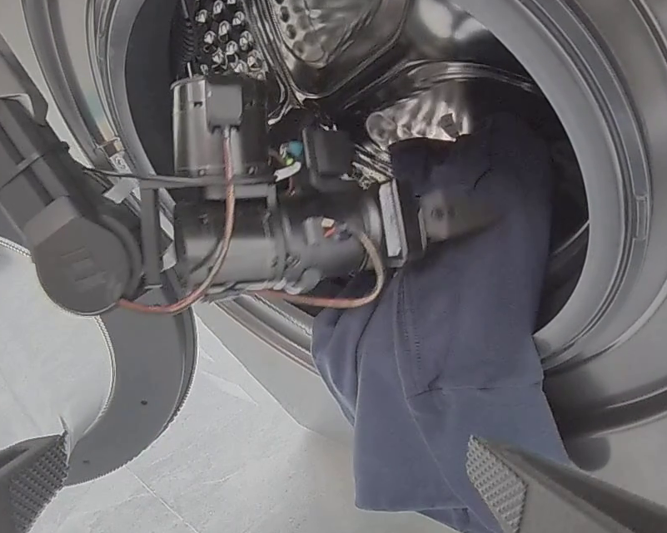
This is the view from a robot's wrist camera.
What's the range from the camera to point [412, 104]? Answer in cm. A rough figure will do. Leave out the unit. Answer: 49
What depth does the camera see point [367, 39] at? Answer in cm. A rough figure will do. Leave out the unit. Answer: 44
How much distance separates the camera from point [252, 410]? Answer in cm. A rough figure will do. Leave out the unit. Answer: 78
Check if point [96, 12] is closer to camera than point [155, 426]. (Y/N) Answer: Y
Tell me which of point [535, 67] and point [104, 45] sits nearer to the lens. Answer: point [535, 67]
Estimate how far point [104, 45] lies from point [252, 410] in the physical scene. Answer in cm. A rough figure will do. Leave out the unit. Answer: 70
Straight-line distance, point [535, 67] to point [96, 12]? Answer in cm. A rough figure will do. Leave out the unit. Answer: 23
